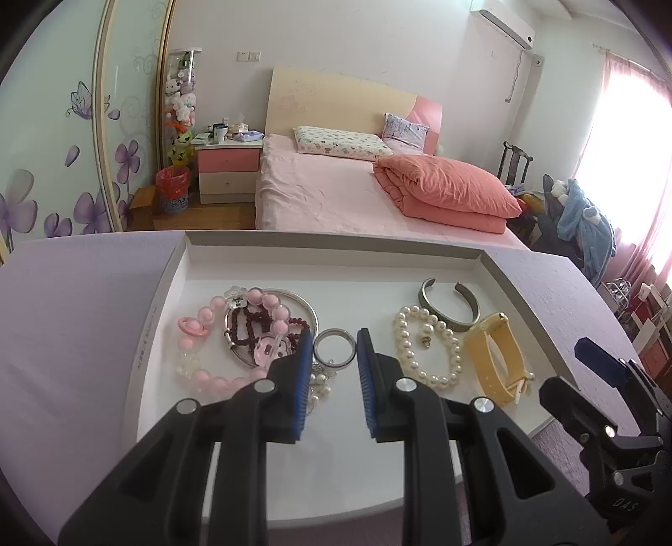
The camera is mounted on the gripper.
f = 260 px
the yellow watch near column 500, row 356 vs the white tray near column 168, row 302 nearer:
The white tray.
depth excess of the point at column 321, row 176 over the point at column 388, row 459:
1119 millimeters.
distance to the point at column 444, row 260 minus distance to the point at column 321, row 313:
71 millimeters.
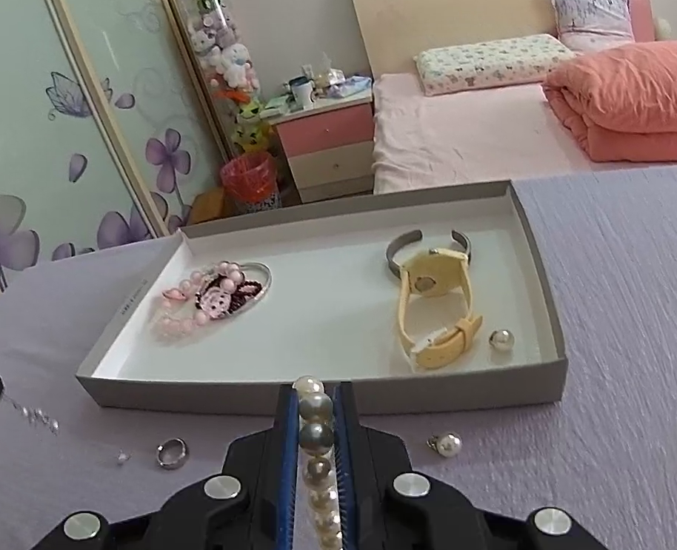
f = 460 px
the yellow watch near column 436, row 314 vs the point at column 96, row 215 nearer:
The yellow watch near column 436, row 314.
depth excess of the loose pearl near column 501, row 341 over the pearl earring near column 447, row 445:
41 millimeters.
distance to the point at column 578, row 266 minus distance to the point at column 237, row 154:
-2018 millimeters.
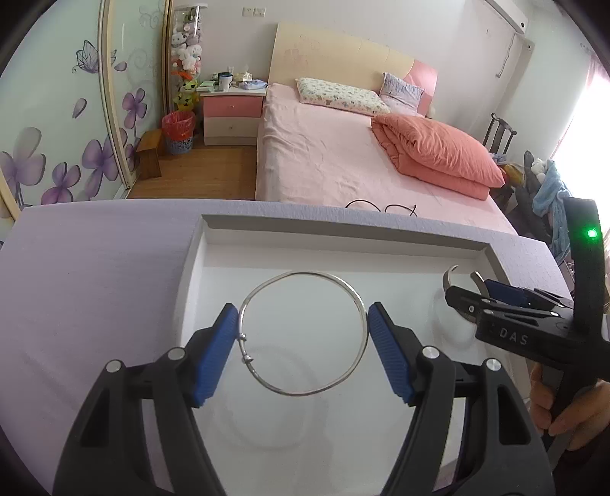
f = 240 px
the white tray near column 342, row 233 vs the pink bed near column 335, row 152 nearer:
The white tray.
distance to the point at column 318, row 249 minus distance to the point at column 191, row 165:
-1205 millimeters.
